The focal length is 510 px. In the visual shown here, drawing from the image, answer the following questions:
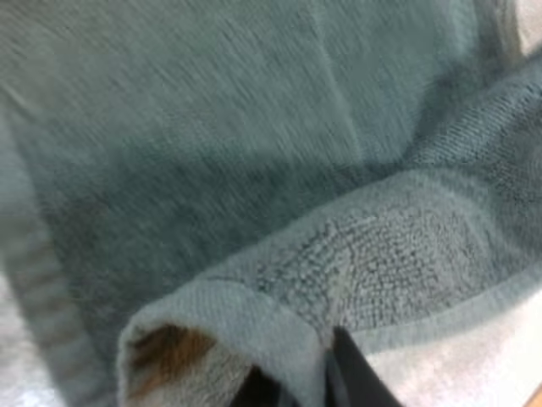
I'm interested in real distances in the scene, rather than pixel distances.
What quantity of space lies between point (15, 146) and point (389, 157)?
4.00 inches

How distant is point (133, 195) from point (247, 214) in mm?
44

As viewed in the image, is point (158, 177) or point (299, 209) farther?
point (158, 177)

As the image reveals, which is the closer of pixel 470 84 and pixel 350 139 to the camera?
pixel 350 139

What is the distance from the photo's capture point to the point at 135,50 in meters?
0.144

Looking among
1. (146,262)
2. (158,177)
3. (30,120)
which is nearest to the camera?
(146,262)

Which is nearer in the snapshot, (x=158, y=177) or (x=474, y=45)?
(x=158, y=177)

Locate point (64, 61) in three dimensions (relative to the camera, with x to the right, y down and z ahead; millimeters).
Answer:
(-55, -38, 132)

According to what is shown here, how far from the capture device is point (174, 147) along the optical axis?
6.23 inches

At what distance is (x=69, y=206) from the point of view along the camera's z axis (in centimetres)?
13.6

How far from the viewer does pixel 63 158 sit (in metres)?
0.136

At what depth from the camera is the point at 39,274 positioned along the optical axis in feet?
0.443

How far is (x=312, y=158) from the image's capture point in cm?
13.8

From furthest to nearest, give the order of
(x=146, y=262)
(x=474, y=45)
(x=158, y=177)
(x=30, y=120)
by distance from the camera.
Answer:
(x=474, y=45) > (x=158, y=177) > (x=30, y=120) > (x=146, y=262)

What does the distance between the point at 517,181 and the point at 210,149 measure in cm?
9.3

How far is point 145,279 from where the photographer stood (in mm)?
109

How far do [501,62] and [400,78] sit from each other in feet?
0.190

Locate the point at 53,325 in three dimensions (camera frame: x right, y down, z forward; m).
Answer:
(-0.062, 0.030, 0.140)

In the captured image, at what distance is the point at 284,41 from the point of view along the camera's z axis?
180 millimetres

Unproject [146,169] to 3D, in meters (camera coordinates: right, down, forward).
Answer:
(-0.040, -0.013, 0.153)

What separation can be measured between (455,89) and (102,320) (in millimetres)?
131

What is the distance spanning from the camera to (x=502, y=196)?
14.5 cm
